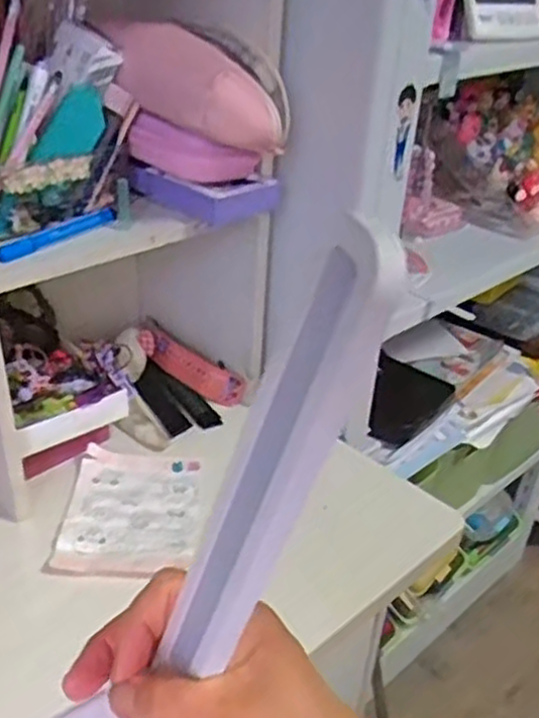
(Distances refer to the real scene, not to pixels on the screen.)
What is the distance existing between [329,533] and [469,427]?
1.247 ft

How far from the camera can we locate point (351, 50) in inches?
26.53

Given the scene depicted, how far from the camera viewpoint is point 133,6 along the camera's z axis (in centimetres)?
77.2

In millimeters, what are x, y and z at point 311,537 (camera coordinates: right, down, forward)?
(48, 205, 836)

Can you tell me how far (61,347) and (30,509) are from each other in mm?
196

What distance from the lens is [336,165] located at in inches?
28.83

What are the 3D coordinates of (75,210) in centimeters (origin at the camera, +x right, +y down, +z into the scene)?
(-17.3, -13.0, 68.1)

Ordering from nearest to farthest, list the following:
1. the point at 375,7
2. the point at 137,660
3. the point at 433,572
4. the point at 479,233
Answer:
the point at 137,660
the point at 375,7
the point at 479,233
the point at 433,572

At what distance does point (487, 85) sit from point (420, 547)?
76.4cm

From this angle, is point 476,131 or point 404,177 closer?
point 404,177

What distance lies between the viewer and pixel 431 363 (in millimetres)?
1176

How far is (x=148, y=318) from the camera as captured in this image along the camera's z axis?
961 millimetres

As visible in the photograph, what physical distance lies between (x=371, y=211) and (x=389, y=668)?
920 millimetres

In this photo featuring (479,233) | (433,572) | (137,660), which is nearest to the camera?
(137,660)

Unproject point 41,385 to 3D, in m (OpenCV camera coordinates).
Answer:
(-0.221, 0.026, 0.728)

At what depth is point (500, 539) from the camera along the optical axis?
1.49 metres

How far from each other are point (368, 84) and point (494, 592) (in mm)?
1157

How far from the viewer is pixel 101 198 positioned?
0.69m

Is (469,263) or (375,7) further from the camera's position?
(469,263)

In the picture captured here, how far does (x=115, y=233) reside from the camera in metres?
0.68

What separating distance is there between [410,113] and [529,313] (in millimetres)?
711

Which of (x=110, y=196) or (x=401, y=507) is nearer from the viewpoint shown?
(x=110, y=196)

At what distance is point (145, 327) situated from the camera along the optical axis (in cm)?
92.4
